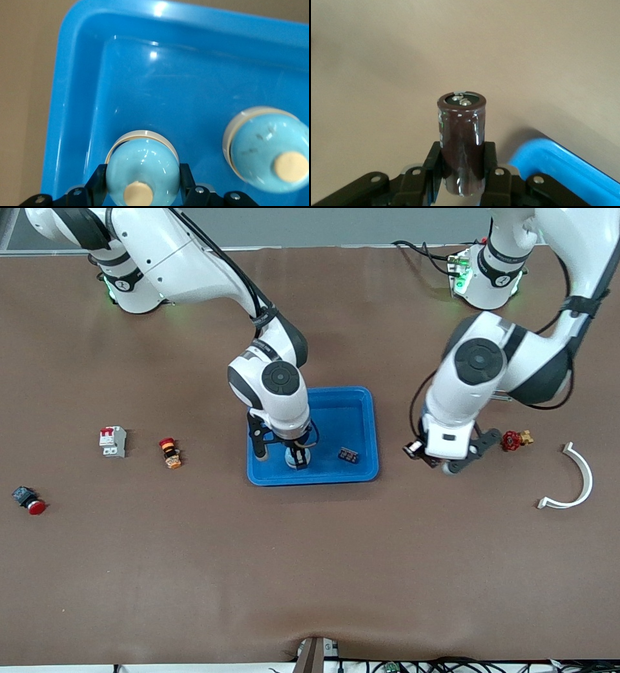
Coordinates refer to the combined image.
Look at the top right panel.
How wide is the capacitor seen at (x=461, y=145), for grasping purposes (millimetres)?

Around 28 mm.

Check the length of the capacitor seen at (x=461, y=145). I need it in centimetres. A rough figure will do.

Around 7 cm.

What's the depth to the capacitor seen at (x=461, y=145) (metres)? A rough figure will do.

Around 0.14 m.

